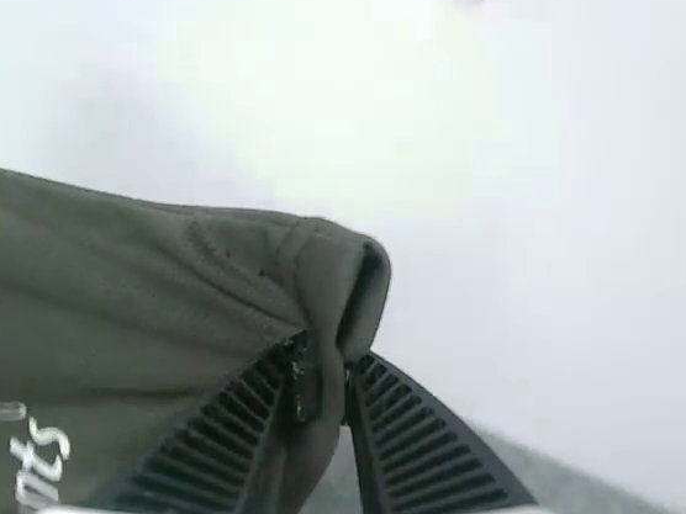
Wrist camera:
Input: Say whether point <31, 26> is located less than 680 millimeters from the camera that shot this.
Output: yes
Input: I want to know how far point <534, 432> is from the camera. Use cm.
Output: 54.6 centimeters
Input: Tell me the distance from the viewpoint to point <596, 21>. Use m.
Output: 0.336 meters
